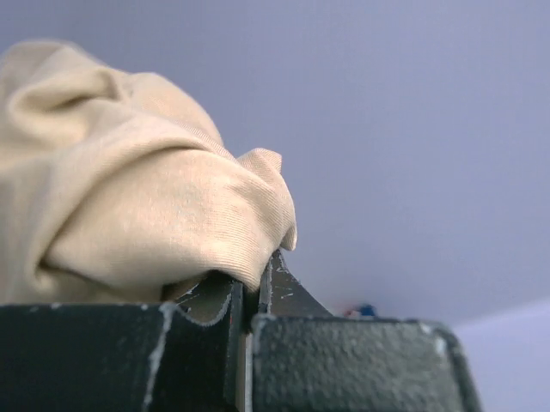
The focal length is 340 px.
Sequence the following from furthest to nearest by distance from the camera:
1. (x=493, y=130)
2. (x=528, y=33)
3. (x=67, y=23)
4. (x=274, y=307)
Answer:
(x=493, y=130), (x=67, y=23), (x=528, y=33), (x=274, y=307)

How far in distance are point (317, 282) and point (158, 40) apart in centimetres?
69.0

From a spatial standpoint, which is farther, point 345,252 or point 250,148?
point 345,252

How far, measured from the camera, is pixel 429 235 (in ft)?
2.494

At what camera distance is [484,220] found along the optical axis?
2.338ft

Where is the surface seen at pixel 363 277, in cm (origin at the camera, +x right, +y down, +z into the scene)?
(23.7, 18.5, 89.3)

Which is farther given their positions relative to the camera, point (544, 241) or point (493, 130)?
point (544, 241)

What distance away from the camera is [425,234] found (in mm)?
759

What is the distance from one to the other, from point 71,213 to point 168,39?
514mm

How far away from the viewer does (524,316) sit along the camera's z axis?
2.911ft

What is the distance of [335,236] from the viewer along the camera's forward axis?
796mm

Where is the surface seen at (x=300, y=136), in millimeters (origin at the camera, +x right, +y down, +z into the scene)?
(49, -132, 622)

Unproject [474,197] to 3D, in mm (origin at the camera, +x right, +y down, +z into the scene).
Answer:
(406, -21, 674)

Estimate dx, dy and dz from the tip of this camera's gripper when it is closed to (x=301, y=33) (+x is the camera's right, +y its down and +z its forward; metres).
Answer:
(0.047, -0.280, 0.351)

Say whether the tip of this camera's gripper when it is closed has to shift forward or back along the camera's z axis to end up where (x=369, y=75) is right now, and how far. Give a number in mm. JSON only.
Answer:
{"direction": "forward", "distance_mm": 382}

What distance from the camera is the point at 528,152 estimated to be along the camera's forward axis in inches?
23.39

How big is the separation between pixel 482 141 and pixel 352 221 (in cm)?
29.3

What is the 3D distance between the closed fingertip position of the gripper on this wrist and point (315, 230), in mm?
649

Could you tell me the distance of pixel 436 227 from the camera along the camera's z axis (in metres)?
0.741

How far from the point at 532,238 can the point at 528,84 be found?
0.380 meters

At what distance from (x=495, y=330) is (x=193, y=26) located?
104.6cm

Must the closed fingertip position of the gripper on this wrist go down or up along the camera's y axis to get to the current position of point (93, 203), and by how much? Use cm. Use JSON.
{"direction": "up", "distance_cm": 1.9}

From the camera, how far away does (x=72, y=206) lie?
99 millimetres

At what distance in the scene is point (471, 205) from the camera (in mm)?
689

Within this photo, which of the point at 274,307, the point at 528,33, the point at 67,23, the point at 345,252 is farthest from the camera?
the point at 345,252

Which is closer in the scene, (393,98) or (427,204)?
(393,98)

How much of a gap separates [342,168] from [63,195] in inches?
23.65
